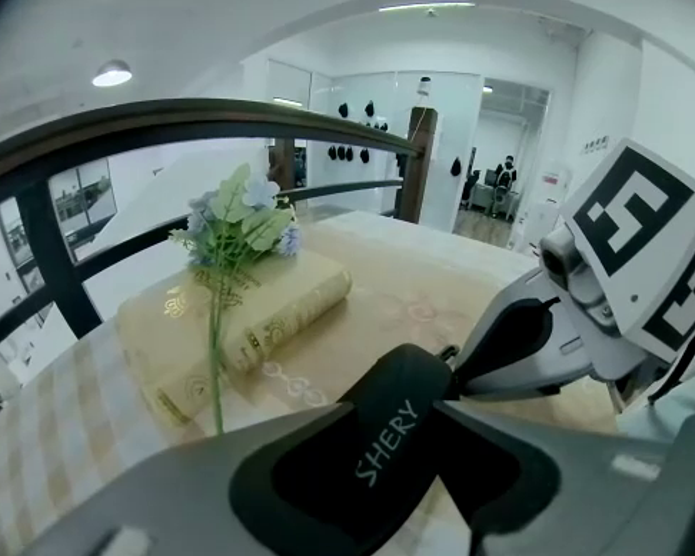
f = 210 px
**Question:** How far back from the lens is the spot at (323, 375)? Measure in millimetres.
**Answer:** 175 millimetres

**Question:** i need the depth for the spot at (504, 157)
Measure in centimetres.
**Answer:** 339.5 centimetres

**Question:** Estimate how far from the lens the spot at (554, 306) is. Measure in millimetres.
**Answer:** 95 millimetres

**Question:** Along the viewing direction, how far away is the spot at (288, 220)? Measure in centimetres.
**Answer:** 24.9 centimetres

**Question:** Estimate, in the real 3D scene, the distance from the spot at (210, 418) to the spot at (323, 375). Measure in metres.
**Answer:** 0.098 metres

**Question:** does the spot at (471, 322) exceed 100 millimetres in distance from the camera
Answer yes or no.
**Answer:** Yes

